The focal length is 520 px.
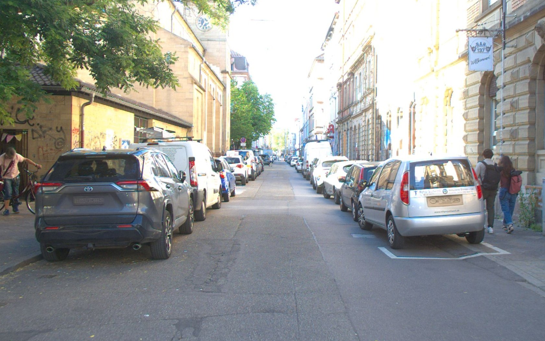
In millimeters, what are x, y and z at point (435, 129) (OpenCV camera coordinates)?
(6079, -1465, 19392)

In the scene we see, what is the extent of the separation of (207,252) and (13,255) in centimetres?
293

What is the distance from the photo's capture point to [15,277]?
706cm

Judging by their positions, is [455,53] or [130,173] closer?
[130,173]

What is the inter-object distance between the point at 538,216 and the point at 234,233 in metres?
6.61

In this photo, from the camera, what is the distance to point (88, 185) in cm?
739

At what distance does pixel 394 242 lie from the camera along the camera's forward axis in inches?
367

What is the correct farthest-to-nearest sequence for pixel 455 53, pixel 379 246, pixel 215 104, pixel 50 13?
pixel 215 104, pixel 455 53, pixel 379 246, pixel 50 13

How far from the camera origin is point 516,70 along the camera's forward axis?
41.6ft

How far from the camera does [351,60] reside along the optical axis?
43.2 meters

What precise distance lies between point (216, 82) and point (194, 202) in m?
43.1

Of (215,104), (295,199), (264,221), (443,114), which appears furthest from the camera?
(215,104)

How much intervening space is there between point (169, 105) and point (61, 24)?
28.4 meters

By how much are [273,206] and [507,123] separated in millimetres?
7679

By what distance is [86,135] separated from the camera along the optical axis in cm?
1762

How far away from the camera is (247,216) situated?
14234 mm

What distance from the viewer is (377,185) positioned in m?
10.7

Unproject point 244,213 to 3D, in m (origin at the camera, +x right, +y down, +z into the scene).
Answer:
(-0.81, 1.18, 15.22)

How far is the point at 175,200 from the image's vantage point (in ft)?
29.0

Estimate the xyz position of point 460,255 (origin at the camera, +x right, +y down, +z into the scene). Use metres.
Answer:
(3.18, 1.38, 8.79)

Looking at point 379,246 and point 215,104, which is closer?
point 379,246

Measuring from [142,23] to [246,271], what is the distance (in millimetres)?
5288

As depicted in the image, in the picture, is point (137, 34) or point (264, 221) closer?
point (137, 34)
